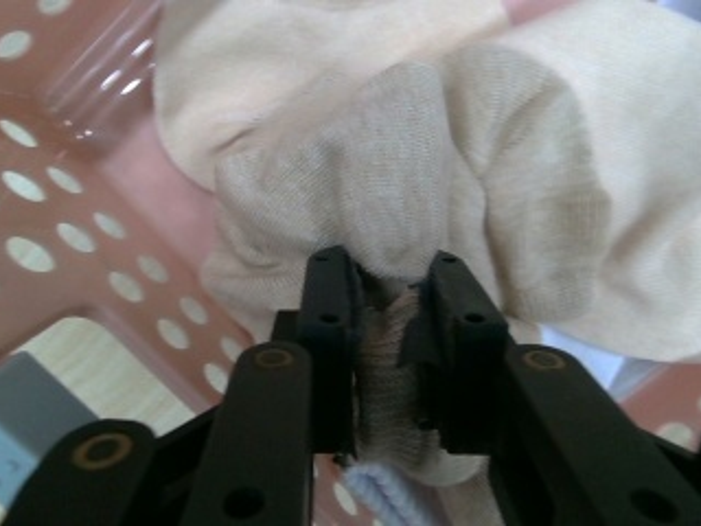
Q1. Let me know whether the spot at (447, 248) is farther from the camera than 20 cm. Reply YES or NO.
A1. NO

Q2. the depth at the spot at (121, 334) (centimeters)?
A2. Close to 9.7 cm.

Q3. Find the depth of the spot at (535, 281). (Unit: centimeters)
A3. It's about 12.2 cm away.

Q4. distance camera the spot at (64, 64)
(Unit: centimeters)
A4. Maybe 12.3 cm.

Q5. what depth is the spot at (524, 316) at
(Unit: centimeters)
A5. I'd estimate 12.5 cm.

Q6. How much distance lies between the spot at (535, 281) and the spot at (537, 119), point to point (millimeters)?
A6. About 40 mm apart.

